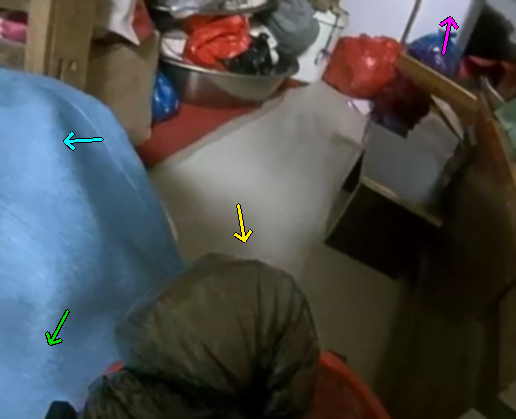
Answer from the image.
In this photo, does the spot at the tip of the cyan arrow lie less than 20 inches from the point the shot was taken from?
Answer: yes
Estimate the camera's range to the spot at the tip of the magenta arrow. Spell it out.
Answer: eighty-one inches
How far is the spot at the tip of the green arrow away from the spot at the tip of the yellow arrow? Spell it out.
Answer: twenty-nine inches
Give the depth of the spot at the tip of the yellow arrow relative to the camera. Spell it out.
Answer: thirty-seven inches
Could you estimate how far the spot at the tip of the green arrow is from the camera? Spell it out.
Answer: eight inches
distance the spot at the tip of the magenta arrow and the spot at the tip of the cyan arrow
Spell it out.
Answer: ninety-four inches
